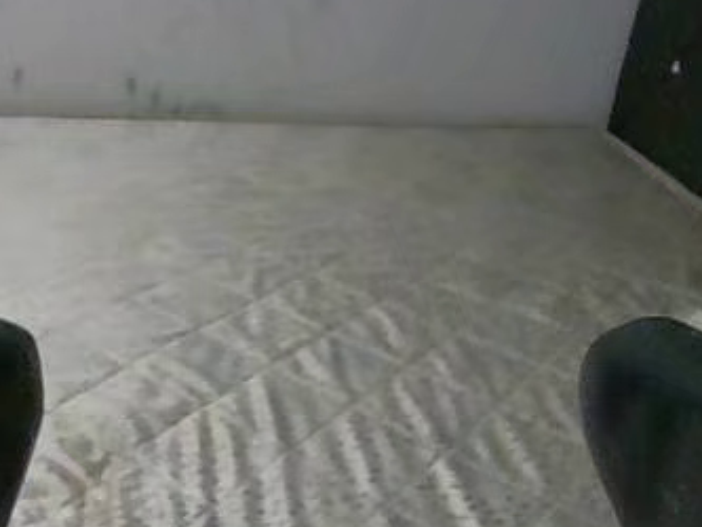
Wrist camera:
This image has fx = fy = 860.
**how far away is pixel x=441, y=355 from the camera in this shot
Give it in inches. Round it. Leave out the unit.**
35

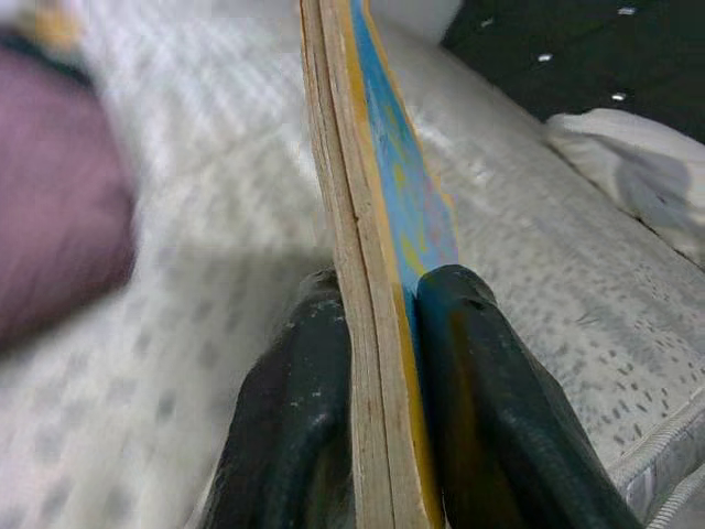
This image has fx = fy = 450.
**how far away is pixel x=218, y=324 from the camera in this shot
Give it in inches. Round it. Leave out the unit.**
7

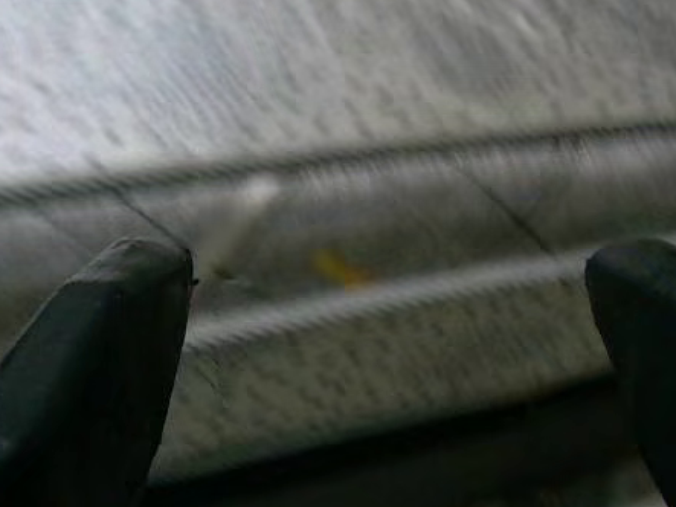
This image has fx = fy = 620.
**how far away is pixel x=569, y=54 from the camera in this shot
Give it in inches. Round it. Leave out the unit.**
14

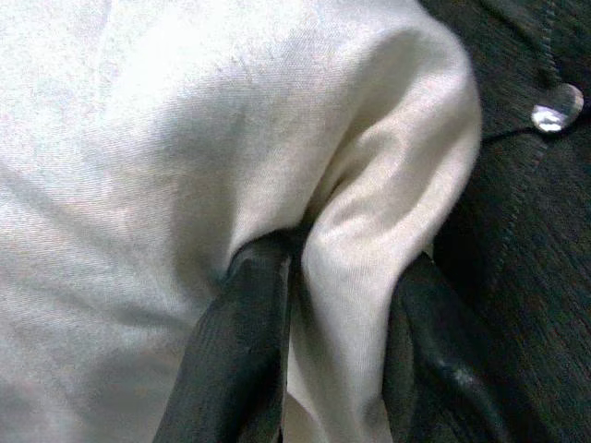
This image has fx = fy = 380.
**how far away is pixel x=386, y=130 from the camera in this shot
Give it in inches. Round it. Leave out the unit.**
3

